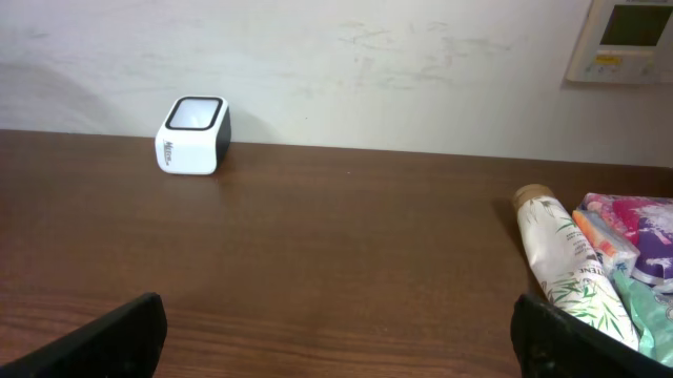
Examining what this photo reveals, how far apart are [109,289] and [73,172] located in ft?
0.971

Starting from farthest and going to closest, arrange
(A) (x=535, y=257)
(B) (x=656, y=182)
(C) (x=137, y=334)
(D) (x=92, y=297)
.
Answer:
1. (B) (x=656, y=182)
2. (A) (x=535, y=257)
3. (D) (x=92, y=297)
4. (C) (x=137, y=334)

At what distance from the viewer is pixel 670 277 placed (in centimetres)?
30.2

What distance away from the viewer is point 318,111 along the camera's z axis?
23.76 inches

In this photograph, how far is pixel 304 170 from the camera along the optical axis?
0.544 meters

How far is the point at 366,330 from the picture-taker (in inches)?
11.30

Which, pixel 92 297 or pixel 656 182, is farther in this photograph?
pixel 656 182

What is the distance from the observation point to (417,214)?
442 mm

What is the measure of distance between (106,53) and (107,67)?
0.082ft

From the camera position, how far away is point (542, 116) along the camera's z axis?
572mm

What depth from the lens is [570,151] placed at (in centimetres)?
59.8

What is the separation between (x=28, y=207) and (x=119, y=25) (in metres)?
0.328

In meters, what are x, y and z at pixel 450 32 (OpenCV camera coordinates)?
(0.181, -0.242, 0.525)

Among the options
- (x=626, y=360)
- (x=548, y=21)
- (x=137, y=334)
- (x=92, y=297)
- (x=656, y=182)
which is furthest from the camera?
(x=656, y=182)

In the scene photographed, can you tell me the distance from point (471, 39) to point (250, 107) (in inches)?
15.07

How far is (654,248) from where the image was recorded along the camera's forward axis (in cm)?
30.8

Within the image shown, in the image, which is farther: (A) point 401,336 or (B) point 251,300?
(B) point 251,300

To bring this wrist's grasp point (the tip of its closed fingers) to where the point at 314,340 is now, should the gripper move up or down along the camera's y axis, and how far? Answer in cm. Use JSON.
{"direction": "down", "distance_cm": 9.0}

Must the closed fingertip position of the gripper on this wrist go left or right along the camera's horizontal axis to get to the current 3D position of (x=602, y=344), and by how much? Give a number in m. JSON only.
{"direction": "right", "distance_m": 0.052}

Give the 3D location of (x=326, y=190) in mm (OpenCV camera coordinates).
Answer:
(-10, 4, 489)

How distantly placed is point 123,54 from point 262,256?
476 millimetres

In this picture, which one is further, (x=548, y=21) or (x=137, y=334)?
(x=548, y=21)

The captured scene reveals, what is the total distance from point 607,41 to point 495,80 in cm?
15.4

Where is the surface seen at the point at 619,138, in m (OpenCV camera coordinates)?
(0.491, -0.085, 0.578)

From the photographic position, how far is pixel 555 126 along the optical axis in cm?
57.9

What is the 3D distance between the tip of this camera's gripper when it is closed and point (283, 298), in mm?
234

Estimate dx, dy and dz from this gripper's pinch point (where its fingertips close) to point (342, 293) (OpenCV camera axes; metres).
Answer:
(0.009, 0.065, 0.228)
